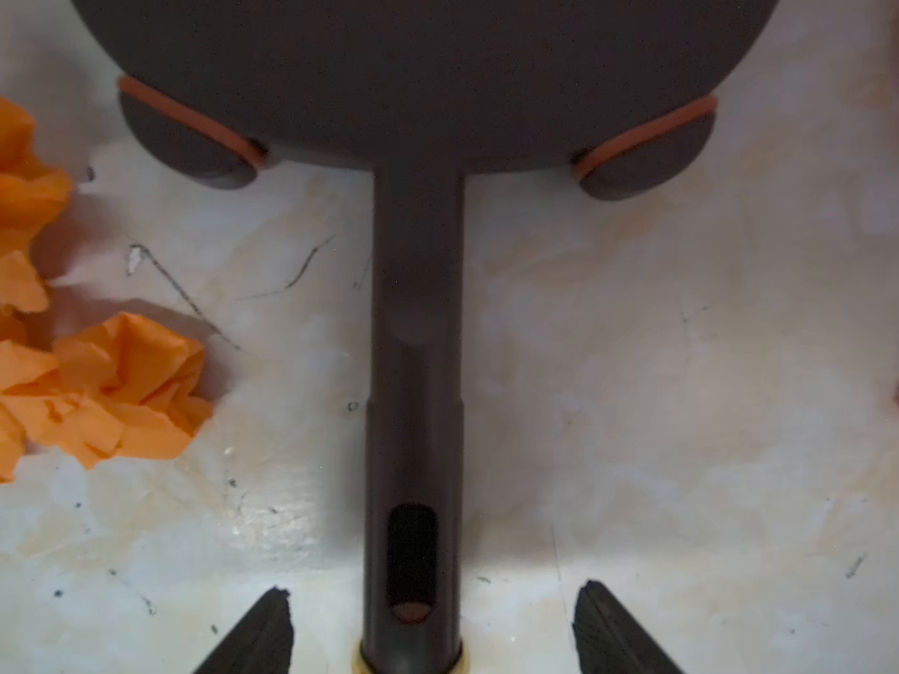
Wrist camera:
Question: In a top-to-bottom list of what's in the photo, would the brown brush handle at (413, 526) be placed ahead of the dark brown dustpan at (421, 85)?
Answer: No

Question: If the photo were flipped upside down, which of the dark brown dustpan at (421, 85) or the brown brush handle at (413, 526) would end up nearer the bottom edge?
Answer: The dark brown dustpan

